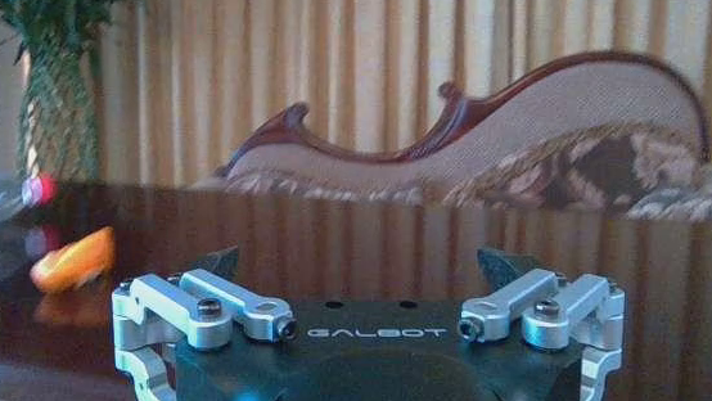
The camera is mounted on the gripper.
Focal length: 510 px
(1) What's the minimum gripper opening that fits around the scrap? Tell me briefly.
Solution: Around 3.3cm across.
